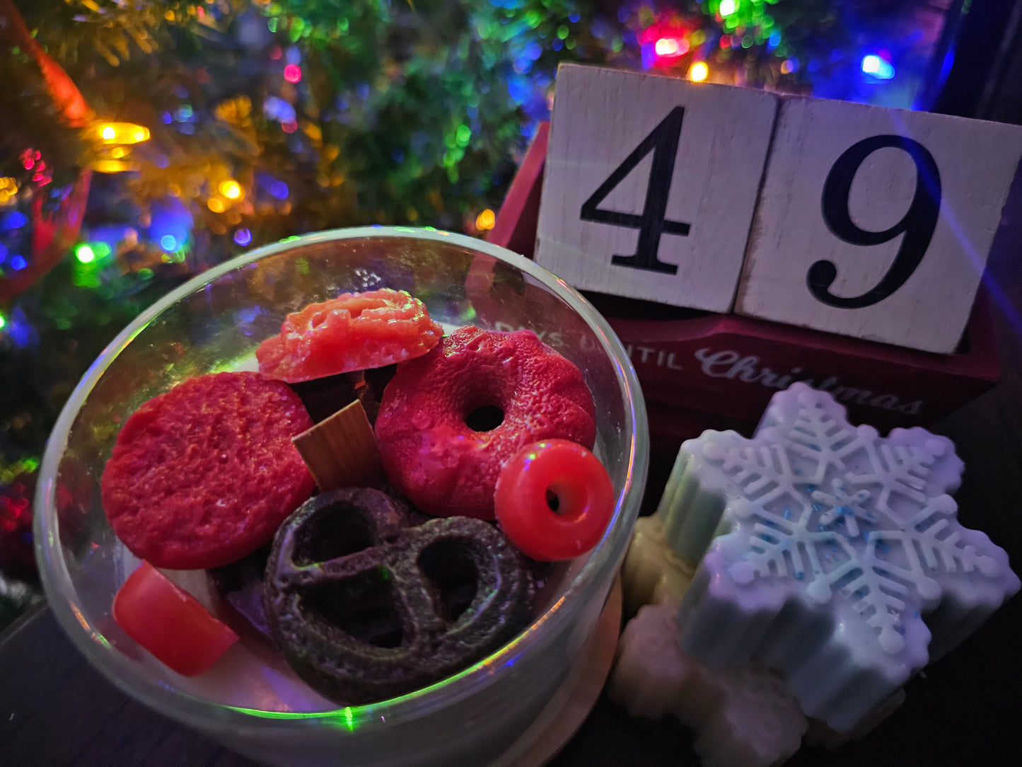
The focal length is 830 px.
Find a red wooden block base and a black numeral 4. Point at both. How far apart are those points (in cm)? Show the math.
Red wooden block base: pixel (758, 353), depth: about 18.4 cm
Black numeral 4: pixel (653, 197), depth: about 18.3 cm
Difference across the image: about 4.2 cm
Depth difference = 18.4 - 18.3 = 0.1 cm
Total distance = sqrt(difference across the image^2 + depth difference^2) = sqrt(4.2^2 + 0.1^2) = 4.2 cm
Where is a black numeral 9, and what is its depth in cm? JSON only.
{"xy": [856, 235], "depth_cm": 17.7}
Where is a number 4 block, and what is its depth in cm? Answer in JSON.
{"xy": [652, 185], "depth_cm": 18.2}
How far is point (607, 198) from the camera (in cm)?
18.5
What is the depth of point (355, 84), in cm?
24.0
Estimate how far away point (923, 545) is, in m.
0.150
